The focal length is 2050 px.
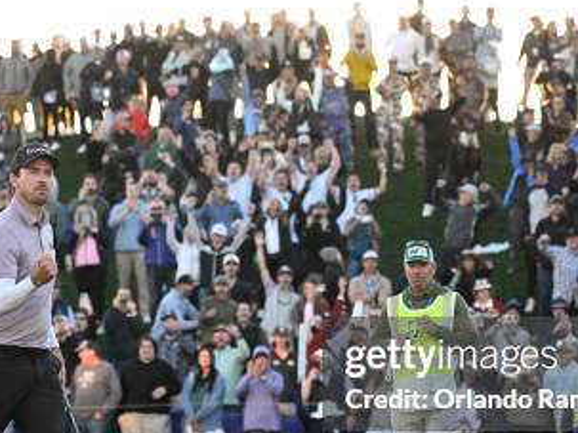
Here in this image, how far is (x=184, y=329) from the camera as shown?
82.7ft

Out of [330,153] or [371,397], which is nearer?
[371,397]

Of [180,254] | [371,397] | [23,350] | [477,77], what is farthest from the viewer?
[477,77]

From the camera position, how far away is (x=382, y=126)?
3582 centimetres

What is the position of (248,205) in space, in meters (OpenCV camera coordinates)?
(-0.55, -0.16, 28.14)

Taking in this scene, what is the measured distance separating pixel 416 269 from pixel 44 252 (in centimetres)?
325

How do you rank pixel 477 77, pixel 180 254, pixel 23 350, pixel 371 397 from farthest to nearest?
pixel 477 77 → pixel 180 254 → pixel 371 397 → pixel 23 350

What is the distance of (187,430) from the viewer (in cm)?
2318

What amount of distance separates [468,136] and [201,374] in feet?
33.7

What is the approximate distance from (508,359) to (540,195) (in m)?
6.74

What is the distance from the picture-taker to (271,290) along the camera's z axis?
1038 inches

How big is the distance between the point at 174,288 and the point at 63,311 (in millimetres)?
1633

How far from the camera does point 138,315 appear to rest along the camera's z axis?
84.1 feet

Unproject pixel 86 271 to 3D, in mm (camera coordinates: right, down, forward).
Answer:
(-2751, 752, 27804)

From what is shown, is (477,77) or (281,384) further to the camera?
(477,77)

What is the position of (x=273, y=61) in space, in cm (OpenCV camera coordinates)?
(-27, -272, 3615)

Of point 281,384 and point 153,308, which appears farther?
point 153,308

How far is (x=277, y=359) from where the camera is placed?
23146mm

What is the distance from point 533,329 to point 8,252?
13.7 m

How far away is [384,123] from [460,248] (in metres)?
8.33

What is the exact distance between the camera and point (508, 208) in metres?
32.2

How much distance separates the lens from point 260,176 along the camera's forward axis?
29061 millimetres

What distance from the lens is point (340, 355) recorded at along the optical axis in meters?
22.5
